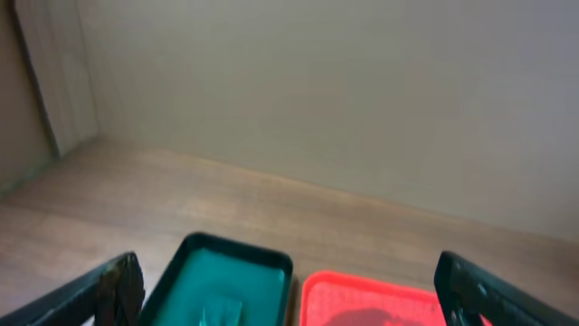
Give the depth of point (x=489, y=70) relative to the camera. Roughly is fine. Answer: 0.53 m.
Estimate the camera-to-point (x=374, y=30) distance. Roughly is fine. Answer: 0.52 m.
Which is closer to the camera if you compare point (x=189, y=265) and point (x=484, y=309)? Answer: Point (x=484, y=309).
